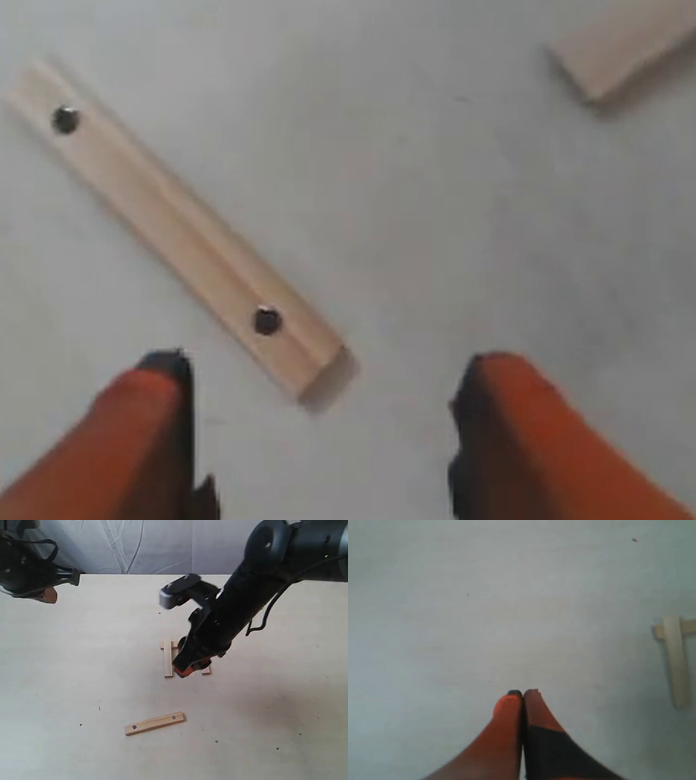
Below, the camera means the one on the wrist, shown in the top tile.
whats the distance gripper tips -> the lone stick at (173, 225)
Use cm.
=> 13.0 cm, roughly.
